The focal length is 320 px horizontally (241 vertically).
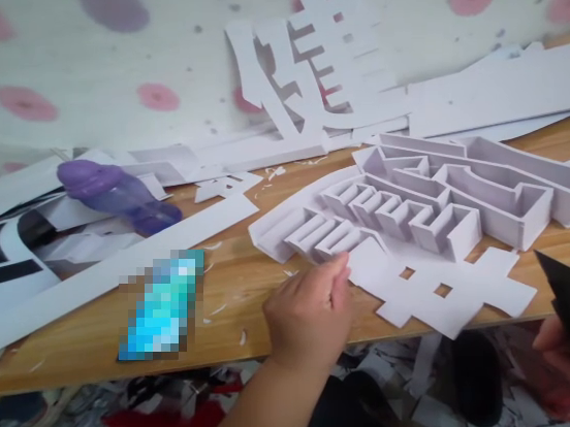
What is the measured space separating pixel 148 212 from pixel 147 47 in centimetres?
39.3

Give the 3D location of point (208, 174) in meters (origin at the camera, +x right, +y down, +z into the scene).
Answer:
(-0.140, -0.100, 0.673)

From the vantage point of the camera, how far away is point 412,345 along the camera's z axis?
0.88 meters

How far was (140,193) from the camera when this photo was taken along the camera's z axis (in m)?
0.55

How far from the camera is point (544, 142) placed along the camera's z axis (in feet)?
1.13

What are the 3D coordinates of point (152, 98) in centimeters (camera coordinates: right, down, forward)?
(-25.4, -30.9, 71.8)

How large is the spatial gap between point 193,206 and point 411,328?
493 millimetres

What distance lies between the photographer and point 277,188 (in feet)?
1.79

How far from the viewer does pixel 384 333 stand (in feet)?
0.91

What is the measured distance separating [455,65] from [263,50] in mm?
362

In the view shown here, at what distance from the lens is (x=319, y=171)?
21.27 inches

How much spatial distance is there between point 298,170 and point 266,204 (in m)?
0.10

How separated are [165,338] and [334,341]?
20.3 cm

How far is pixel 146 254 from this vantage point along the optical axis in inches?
20.32

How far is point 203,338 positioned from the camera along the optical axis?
0.37 m

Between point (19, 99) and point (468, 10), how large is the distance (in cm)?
85.2

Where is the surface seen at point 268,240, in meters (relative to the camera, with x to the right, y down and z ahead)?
(-0.015, 0.040, 0.373)

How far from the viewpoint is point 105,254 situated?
54.5cm
